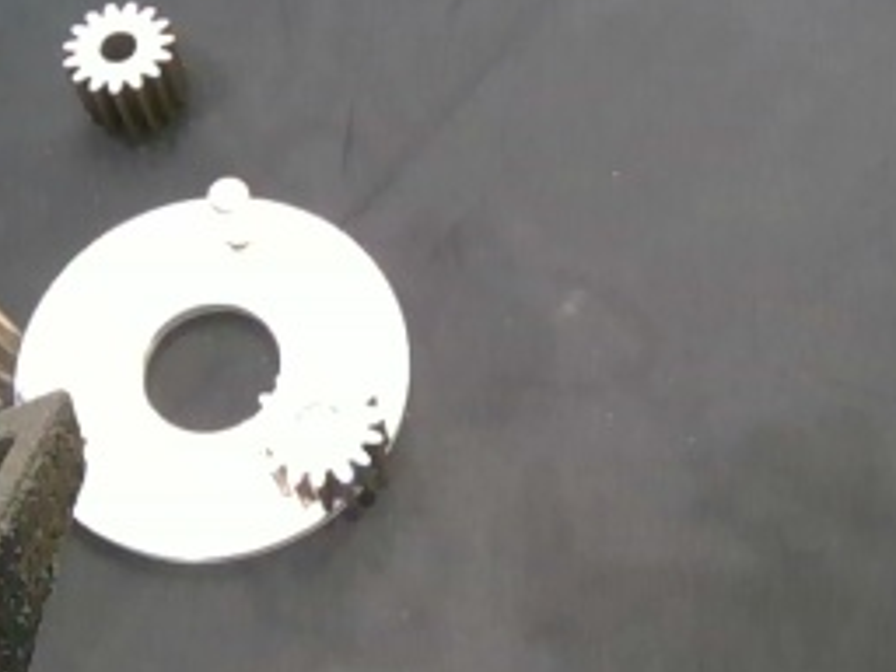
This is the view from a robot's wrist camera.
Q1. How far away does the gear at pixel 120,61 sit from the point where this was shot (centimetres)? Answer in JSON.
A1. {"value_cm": 43.9}

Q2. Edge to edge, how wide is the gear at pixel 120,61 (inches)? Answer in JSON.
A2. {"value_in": 1.5}

